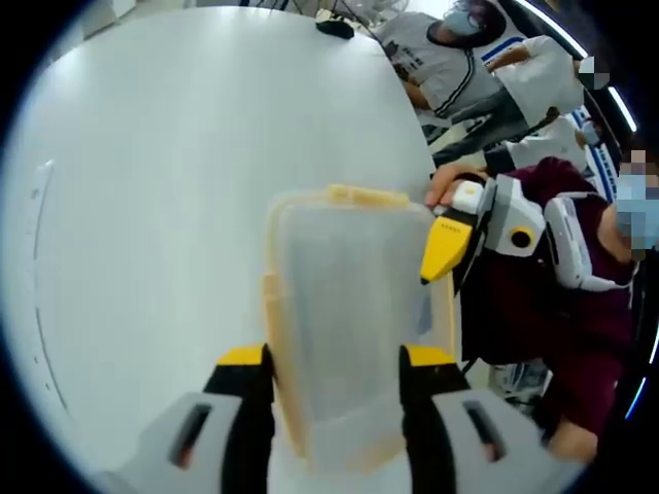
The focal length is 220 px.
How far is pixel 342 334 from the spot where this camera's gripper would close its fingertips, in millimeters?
80

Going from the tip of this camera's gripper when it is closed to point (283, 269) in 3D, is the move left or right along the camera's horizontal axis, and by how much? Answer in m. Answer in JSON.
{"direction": "left", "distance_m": 0.040}

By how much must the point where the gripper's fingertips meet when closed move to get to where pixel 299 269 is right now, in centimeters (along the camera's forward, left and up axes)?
(6.4, 2.8, 3.0)

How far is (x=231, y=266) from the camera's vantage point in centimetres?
16.3

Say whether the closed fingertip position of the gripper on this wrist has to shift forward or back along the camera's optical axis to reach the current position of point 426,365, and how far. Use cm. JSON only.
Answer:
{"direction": "back", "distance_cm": 4.5}

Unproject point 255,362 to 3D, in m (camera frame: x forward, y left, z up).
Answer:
(0.085, 0.036, -0.054)

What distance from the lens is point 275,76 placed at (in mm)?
215

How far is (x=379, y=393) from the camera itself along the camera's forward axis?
20.1 centimetres

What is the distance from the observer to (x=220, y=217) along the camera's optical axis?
16.5 cm

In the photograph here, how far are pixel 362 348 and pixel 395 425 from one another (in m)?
0.143

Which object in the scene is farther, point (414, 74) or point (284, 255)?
point (414, 74)

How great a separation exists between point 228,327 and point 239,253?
6.3cm

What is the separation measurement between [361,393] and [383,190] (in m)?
0.235

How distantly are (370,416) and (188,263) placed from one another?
246 millimetres

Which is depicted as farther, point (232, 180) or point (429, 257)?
point (232, 180)

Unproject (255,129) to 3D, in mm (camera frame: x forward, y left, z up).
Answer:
(193, 81, 122)

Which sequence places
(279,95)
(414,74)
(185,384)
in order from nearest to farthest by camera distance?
(185,384), (279,95), (414,74)

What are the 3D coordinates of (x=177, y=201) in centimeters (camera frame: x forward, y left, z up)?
(14.9, 13.5, 3.8)

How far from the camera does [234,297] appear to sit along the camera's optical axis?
16.0 centimetres

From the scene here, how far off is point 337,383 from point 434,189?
0.689ft

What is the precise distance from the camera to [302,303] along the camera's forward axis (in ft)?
0.603

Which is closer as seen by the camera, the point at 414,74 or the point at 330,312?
the point at 330,312

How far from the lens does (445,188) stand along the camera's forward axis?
0.180 meters

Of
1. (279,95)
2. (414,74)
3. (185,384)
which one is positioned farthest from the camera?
(414,74)

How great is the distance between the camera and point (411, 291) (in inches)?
9.60

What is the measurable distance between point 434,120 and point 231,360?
3.144 ft

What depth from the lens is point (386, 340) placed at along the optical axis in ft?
0.712
